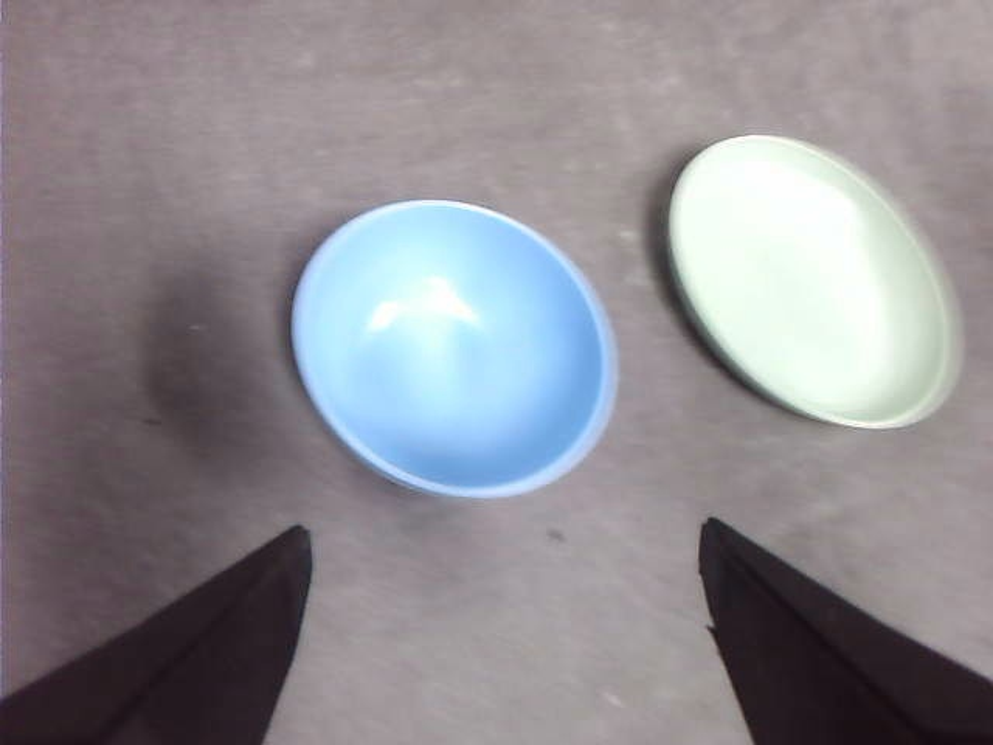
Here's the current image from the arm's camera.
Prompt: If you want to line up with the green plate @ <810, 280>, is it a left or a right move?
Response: right

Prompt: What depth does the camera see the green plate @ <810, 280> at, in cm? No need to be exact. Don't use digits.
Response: forty-five centimetres

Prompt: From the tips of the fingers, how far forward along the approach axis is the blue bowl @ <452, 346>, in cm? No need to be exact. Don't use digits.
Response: twenty-two centimetres

